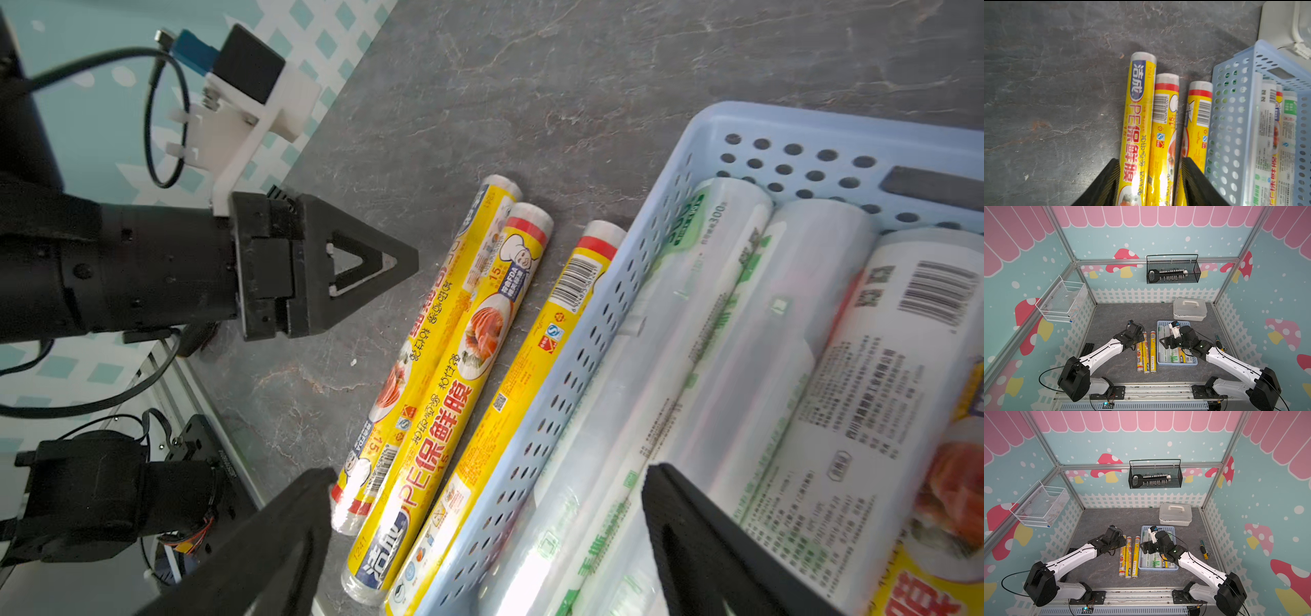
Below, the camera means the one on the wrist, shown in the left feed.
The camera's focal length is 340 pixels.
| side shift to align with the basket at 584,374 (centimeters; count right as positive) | 6.4 |
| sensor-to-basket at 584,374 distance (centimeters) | 22.4 |
